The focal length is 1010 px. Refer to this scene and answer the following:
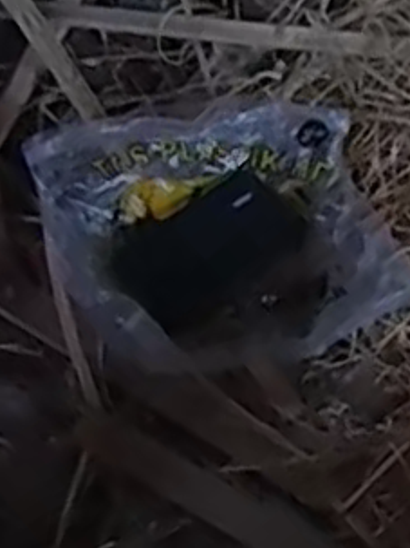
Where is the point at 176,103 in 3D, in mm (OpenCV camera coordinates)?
(-25, -151, 935)

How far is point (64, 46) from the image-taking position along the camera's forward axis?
955 millimetres

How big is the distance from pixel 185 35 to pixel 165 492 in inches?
16.92

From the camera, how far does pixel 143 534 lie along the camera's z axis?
29.17 inches

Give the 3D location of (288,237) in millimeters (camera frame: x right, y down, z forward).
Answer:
(70, -30, 853)

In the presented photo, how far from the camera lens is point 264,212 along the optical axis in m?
0.864

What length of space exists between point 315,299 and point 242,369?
8.7 centimetres

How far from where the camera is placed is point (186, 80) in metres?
0.947

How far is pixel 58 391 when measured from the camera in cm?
80.8

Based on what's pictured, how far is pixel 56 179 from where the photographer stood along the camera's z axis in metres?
0.824

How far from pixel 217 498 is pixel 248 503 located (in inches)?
0.95

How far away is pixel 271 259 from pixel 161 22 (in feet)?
0.862

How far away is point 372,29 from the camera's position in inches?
36.35

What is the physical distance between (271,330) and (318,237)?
0.106 meters

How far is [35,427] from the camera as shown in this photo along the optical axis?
79.3 cm

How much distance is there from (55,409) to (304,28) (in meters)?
0.413

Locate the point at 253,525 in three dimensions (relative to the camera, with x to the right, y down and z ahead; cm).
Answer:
(3.5, 18.4, 72.7)

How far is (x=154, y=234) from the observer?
2.757 ft
